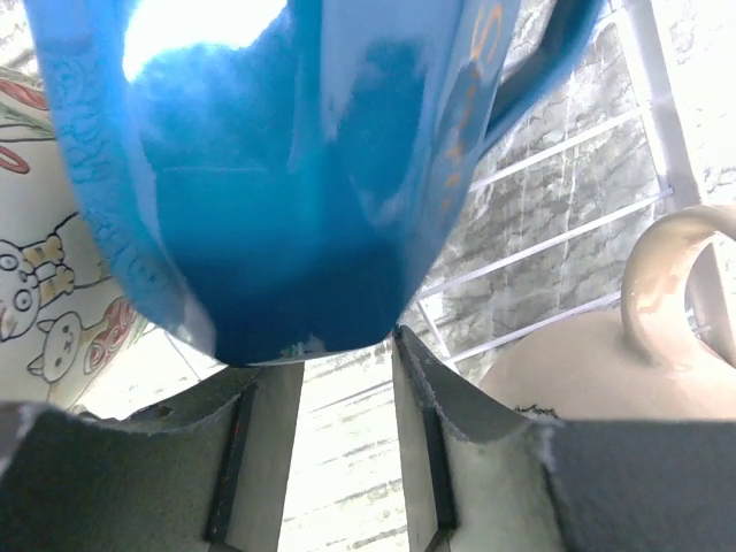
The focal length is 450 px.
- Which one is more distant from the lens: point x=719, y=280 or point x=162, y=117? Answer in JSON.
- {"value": "point x=719, y=280"}
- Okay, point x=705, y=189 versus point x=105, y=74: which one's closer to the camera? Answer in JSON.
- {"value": "point x=105, y=74"}
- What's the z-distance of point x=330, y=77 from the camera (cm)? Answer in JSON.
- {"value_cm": 6.4}
